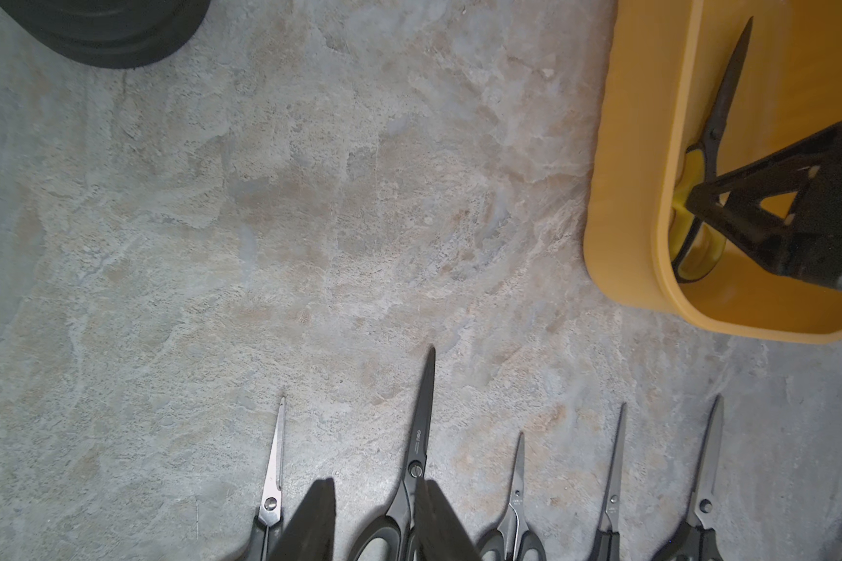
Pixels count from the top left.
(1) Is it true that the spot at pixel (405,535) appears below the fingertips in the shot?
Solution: yes
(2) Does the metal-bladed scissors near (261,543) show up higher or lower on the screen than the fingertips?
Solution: lower
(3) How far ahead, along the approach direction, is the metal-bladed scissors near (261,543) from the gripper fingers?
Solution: 5.1cm
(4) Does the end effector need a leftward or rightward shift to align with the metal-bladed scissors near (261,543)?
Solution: left
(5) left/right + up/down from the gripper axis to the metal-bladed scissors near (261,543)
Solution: 7.3cm left, then 12.5cm down
